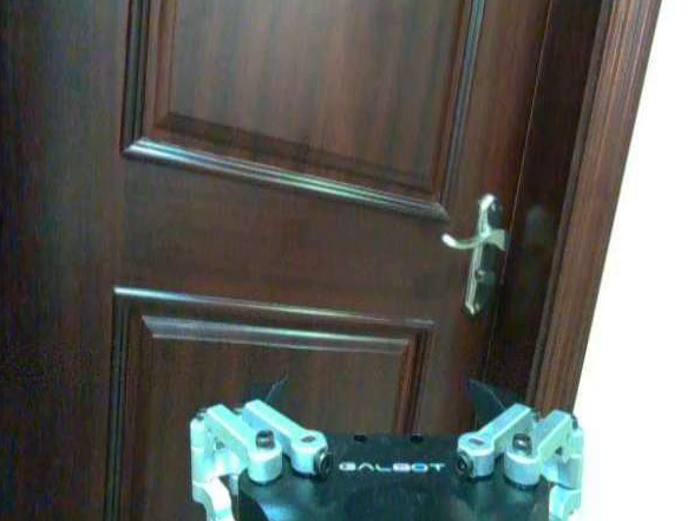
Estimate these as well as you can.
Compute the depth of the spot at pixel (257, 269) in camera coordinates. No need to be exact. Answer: 55 cm
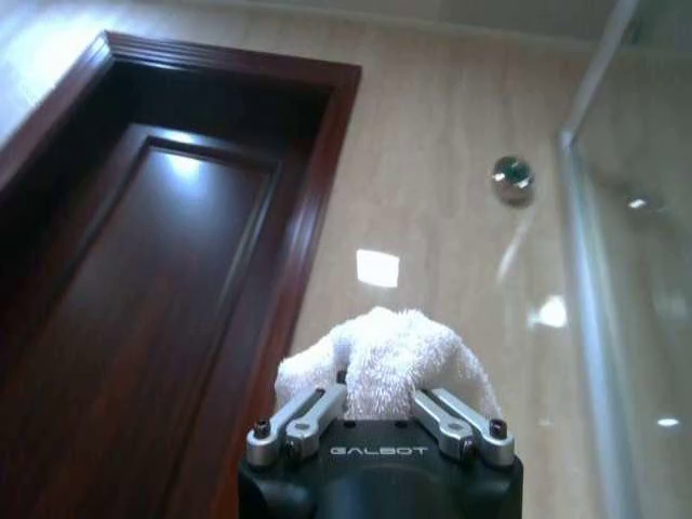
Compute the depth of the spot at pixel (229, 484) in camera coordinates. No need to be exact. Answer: 46 cm
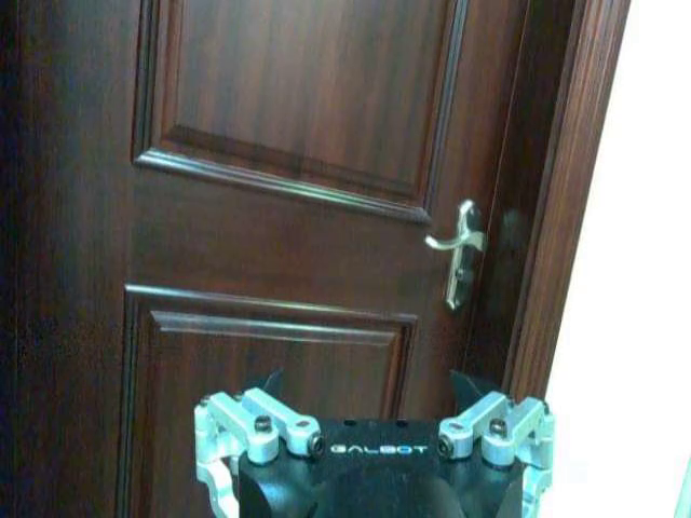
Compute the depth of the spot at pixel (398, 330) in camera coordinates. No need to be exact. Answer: 63 cm
